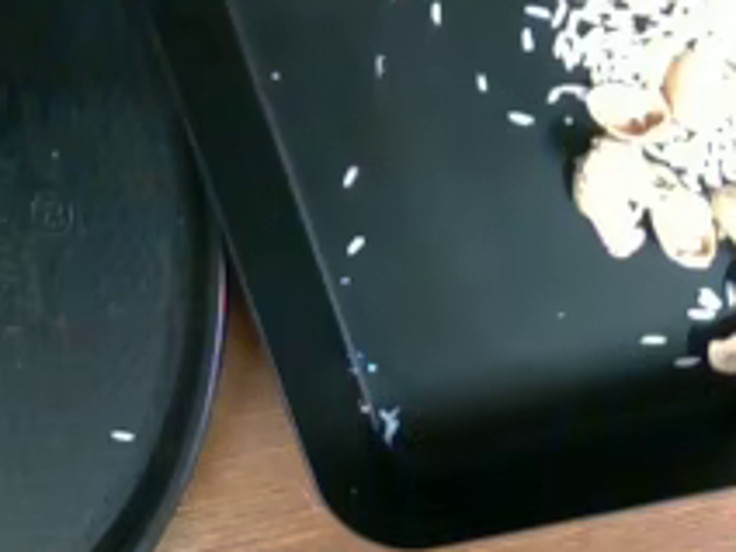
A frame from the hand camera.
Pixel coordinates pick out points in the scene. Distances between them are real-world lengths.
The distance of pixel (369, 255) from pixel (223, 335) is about 5 cm.
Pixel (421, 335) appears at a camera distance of 33 cm.
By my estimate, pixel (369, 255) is 32 cm from the camera.
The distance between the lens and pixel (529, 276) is 32 cm.
